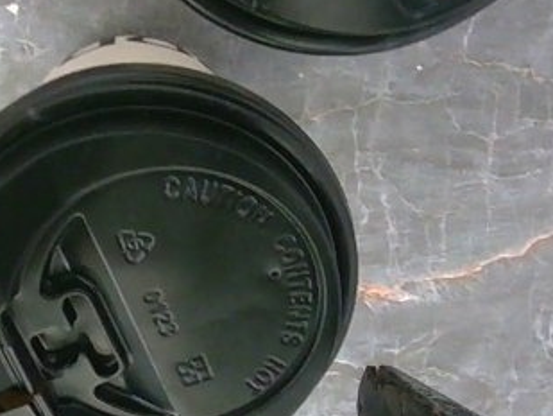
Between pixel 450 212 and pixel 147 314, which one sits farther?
pixel 450 212

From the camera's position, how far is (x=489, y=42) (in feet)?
0.871

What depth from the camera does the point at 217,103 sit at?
141 millimetres

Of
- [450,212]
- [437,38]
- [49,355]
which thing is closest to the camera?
[49,355]

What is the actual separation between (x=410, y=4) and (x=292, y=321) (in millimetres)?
61

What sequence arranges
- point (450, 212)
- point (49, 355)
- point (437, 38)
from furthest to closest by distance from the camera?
point (450, 212), point (437, 38), point (49, 355)

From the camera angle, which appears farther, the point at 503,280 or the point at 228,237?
the point at 503,280

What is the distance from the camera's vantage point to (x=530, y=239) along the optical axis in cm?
29.8

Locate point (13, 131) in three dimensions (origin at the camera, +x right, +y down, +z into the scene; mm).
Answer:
(-46, -13, 132)

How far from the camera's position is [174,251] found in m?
0.144

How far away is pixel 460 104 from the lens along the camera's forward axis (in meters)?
0.272

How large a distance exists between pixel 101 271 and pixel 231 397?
40 mm

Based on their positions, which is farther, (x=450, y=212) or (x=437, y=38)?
(x=450, y=212)

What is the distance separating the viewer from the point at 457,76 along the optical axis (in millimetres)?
268

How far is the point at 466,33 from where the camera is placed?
263mm

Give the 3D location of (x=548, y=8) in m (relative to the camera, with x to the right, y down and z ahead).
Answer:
(0.082, -0.061, 0.264)

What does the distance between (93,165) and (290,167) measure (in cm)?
3.6

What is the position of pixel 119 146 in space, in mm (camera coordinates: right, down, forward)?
(-28, -11, 134)

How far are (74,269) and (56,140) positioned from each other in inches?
0.97

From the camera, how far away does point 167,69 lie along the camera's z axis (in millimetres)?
141

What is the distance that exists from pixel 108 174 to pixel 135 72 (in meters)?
0.019

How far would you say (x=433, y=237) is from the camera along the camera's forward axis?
0.955 feet
